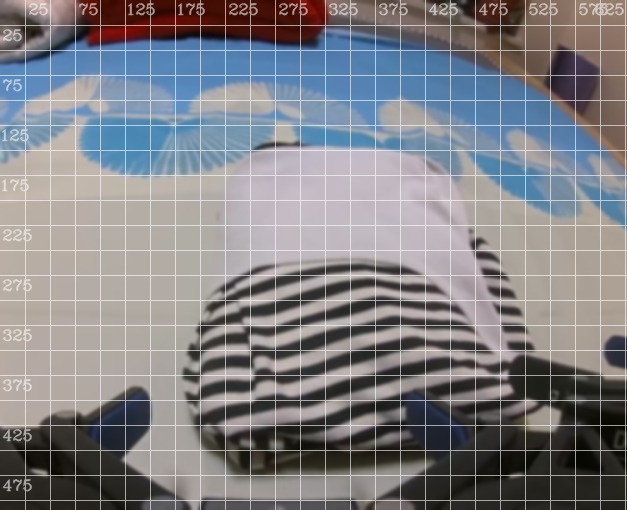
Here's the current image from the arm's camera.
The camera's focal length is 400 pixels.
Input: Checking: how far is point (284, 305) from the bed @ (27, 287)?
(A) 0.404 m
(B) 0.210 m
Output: (B) 0.210 m
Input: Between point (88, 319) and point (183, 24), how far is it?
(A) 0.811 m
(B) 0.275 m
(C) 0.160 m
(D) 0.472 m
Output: (A) 0.811 m
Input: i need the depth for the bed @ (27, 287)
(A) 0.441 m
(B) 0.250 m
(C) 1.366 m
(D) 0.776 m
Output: (B) 0.250 m
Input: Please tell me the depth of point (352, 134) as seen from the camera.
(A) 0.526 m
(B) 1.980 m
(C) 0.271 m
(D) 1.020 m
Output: (A) 0.526 m
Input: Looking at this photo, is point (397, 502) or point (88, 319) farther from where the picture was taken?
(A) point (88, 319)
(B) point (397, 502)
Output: (A) point (88, 319)
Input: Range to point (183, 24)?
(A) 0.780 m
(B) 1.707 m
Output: (A) 0.780 m
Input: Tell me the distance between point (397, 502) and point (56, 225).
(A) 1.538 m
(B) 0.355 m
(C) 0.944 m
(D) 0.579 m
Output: (B) 0.355 m
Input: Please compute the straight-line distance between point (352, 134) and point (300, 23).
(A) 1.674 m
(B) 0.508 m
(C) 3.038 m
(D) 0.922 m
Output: (B) 0.508 m
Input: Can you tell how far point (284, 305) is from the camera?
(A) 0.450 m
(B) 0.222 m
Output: (B) 0.222 m
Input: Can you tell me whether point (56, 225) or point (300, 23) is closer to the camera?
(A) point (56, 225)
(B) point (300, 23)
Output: (A) point (56, 225)
